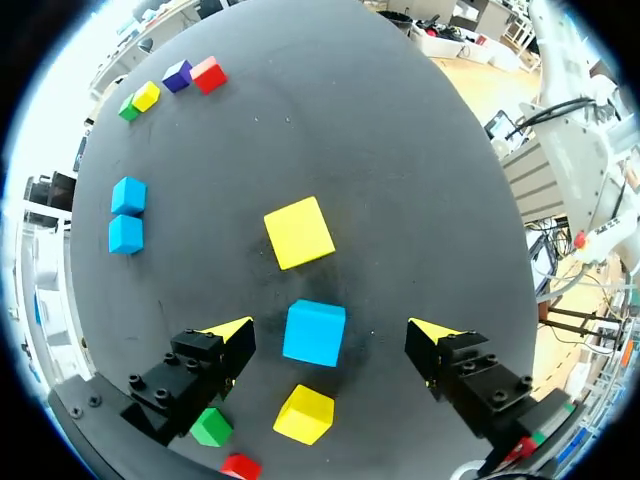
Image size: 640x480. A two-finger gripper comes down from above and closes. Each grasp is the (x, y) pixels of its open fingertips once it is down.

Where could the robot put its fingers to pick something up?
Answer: [[267, 253], [345, 222]]

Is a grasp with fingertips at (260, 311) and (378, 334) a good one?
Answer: Yes

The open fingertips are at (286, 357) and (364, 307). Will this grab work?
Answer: Yes

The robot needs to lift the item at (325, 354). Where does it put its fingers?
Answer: [[276, 317], [359, 333]]

